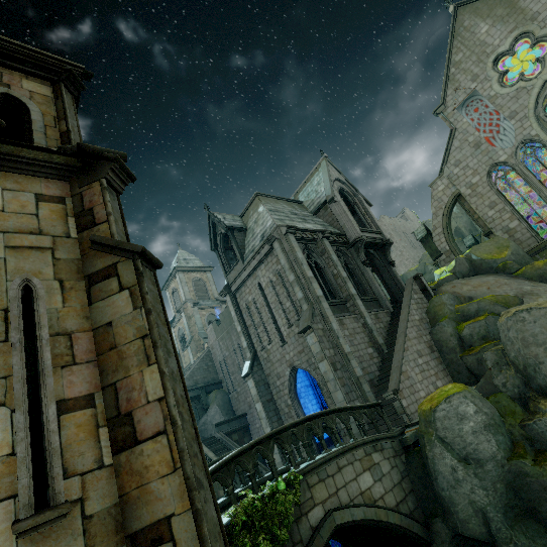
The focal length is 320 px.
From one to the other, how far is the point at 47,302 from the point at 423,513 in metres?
12.2

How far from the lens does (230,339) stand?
103 ft

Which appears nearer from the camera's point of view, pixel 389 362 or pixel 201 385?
pixel 389 362

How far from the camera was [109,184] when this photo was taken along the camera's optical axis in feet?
20.8

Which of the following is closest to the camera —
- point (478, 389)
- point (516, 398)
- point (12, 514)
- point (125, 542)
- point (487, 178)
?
point (12, 514)

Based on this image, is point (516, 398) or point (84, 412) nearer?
point (84, 412)

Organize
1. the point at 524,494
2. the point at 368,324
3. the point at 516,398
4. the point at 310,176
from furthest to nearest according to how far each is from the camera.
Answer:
the point at 310,176
the point at 368,324
the point at 516,398
the point at 524,494

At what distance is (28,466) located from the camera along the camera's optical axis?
3710 millimetres

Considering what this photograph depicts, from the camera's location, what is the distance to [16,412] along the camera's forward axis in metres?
3.91

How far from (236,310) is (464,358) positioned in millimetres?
14657

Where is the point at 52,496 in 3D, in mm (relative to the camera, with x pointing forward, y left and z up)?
(3669, 2446, -2485)

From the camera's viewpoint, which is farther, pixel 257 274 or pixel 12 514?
pixel 257 274

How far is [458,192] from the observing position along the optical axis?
26367 mm

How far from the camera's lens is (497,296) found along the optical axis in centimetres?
1713

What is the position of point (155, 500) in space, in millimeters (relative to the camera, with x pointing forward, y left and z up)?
(3884, 1397, -2717)

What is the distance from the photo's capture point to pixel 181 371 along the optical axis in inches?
195

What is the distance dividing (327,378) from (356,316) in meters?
4.95

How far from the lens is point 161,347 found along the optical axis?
474 centimetres

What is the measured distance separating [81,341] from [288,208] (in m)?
22.4

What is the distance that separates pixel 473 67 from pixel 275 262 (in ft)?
75.8

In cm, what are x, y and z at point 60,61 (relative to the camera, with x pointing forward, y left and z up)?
(974, 612, 612)

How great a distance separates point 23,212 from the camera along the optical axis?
18.0ft

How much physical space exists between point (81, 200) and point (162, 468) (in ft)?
15.6
